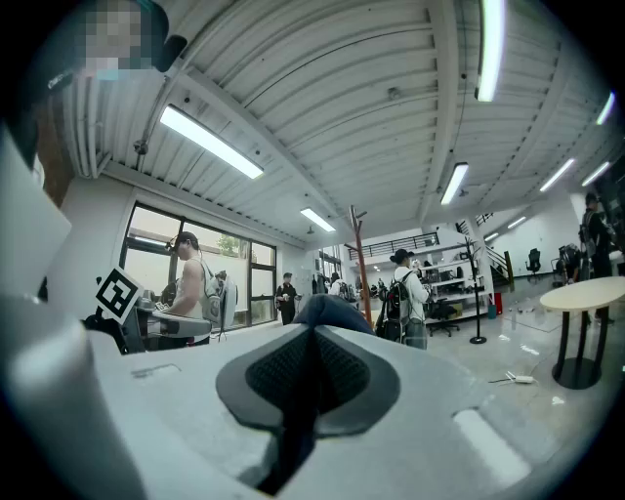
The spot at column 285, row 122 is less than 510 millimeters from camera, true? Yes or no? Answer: No.
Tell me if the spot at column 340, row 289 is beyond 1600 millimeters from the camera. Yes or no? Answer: Yes.
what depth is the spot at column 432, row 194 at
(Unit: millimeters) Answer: It's roughly 2255 millimeters from the lens.
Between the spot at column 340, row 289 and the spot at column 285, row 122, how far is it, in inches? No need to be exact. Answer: Approximately 120 inches.
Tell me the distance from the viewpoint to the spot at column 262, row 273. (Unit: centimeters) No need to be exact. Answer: I'd estimate 374 centimeters.
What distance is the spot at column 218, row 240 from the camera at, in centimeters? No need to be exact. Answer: 283 centimeters, roughly.
